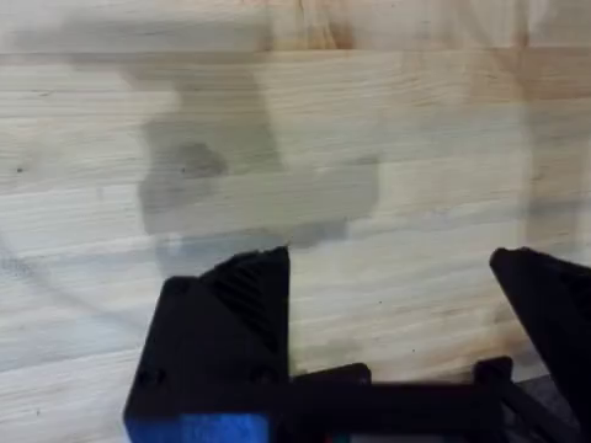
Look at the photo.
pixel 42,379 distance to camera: 35 cm
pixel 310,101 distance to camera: 35 cm
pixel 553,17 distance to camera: 40 cm
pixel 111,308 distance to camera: 35 cm
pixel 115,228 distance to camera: 34 cm
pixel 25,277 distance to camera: 33 cm
